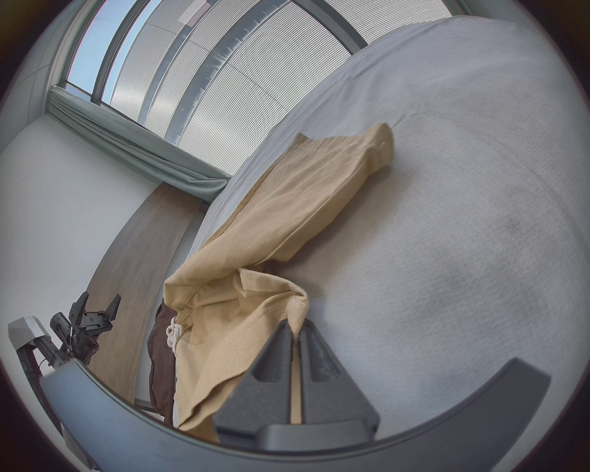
what is distance of the spot at pixel column 268, row 155 to the camera
Measure in cm.
Approx. 43.5 centimeters.
At what distance from the camera does the spot at pixel column 391, row 243 appear in cm?
Approx. 7.1 centimeters.
In this picture, how far from the camera is the spot at pixel column 332, row 226 in cm?
Approx. 10.5 centimeters.
How far does the spot at pixel column 326, row 299 lie from the point of view of this shot in cm?
Approx. 8.6 centimeters.
If you stretched a string from the spot at pixel column 268, row 155 straight to the spot at pixel column 332, row 226, how long would it be in cm?
Approx. 41.7 centimeters.
Out of the spot at pixel column 210, row 169 and the spot at pixel column 267, row 188, which is closer in?
The spot at pixel column 267, row 188.
